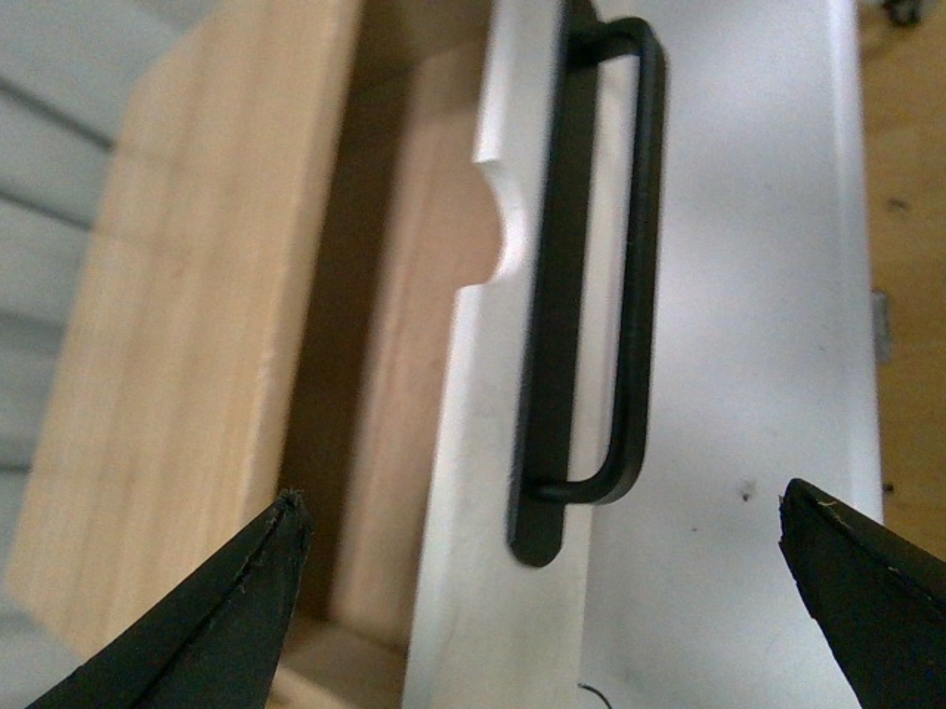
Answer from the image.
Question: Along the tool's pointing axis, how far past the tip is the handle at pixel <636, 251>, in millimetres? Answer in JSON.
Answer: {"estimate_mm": 94}

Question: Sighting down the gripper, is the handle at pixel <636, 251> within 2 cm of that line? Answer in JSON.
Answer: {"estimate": false}

